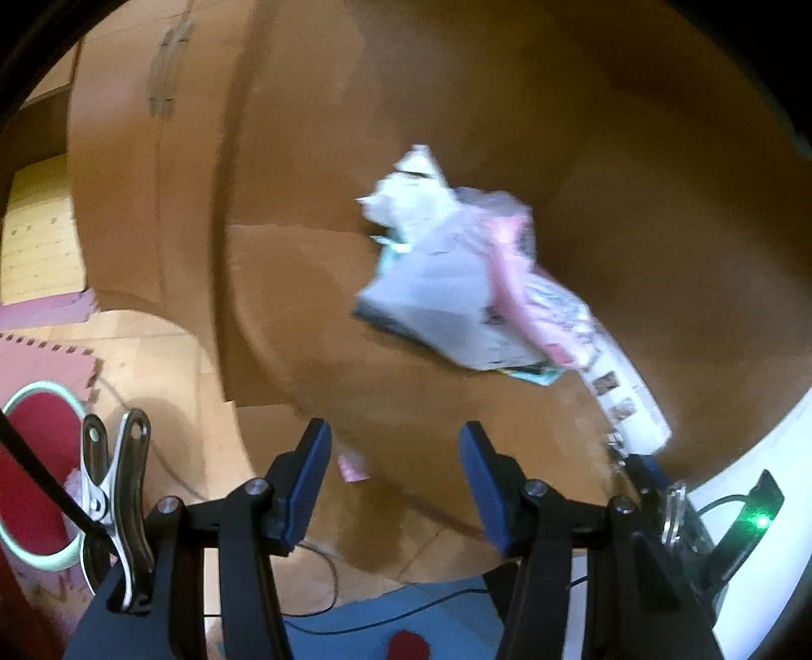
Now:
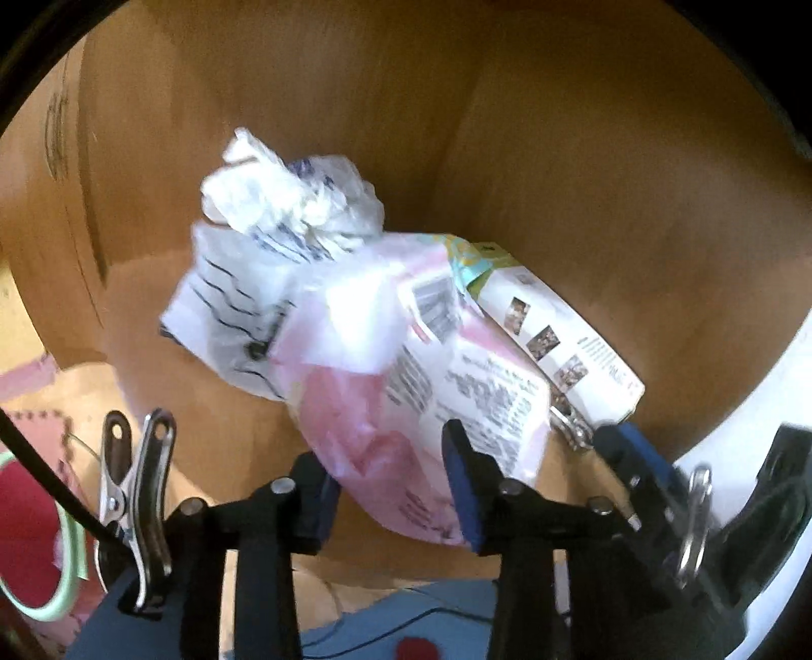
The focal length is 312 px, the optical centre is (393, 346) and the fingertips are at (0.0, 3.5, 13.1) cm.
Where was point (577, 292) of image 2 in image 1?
[636, 348]
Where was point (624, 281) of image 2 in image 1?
[672, 345]
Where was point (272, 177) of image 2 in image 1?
[442, 196]
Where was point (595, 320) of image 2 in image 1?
[644, 372]
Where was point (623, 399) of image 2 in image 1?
[657, 437]
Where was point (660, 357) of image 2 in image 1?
[688, 409]
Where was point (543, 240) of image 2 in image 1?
[618, 300]
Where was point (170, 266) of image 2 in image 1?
[292, 240]
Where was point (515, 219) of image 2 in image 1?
[599, 277]
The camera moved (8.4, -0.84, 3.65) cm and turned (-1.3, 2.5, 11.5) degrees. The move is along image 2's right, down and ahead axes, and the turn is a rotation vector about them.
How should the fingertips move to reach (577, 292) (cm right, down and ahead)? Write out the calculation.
Same point in image 1: (636, 348)
Lens distortion: too large to triangulate
Estimated depth ≈ 24.3 cm
Right of the camera ≈ 16.6 cm
Down from the camera ≈ -4.9 cm
From the fingertips = (right, down, depth) − fingertips = (16.6, -4.9, 24.3) − (0.0, 3.5, 13.1) = (16.6, -8.4, 11.2) cm
Would the fingertips close on that exact spot? no
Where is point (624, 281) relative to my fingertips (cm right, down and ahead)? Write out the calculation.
Same point in image 1: (672, 345)
Lens distortion: too large to triangulate
Estimated depth ≈ 20.2 cm
Right of the camera ≈ 19.2 cm
Down from the camera ≈ -5.4 cm
From the fingertips = (right, down, depth) − fingertips = (19.2, -5.4, 20.2) − (0.0, 3.5, 13.1) = (19.2, -8.9, 7.1) cm
Would the fingertips close on that exact spot? no
